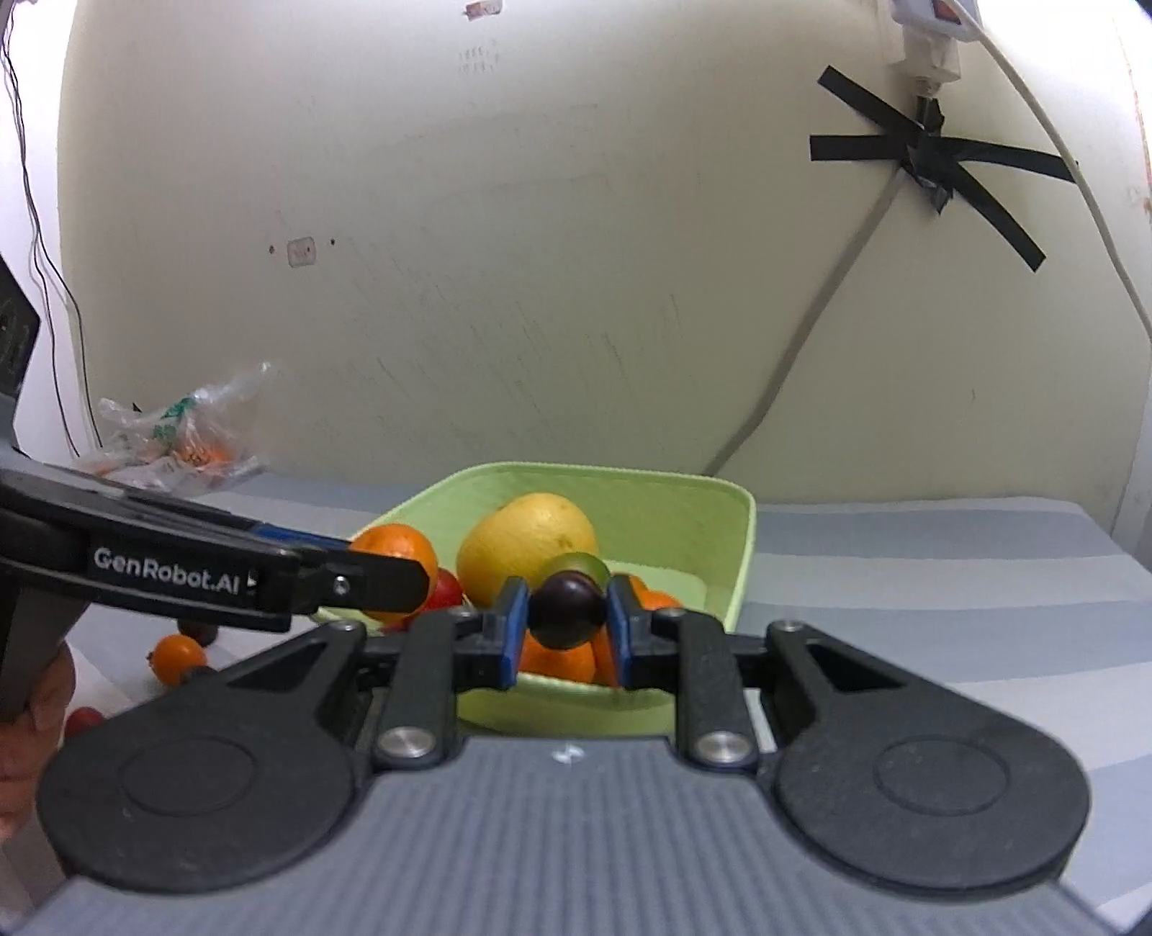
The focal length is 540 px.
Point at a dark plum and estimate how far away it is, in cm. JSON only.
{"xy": [567, 608], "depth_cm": 13.6}
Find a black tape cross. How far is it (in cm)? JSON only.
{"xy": [937, 173], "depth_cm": 25.3}
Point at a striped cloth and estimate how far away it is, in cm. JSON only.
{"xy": [937, 597], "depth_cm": 23.0}
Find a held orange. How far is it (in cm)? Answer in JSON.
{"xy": [397, 539], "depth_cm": 19.1}
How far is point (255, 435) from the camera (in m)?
0.498
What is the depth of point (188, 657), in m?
0.201
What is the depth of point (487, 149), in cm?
33.8
